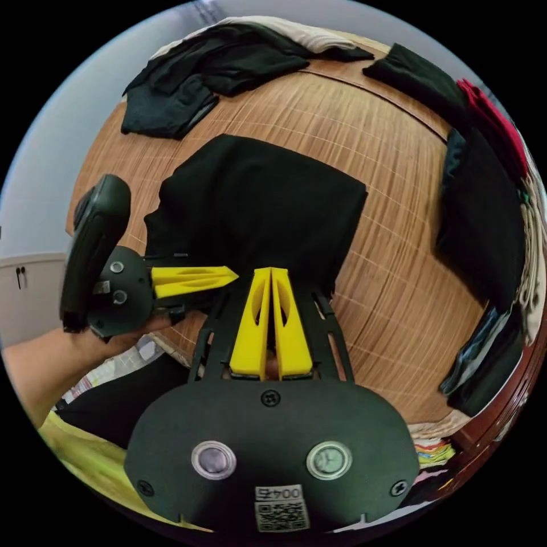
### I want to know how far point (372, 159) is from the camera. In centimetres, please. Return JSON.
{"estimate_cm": 19.9}

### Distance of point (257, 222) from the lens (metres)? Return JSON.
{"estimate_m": 0.203}

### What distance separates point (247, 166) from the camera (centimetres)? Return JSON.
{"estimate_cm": 19.1}

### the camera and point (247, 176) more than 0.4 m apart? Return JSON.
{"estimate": false}

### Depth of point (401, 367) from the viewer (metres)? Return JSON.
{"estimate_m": 0.222}

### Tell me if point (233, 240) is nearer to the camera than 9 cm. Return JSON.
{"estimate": false}

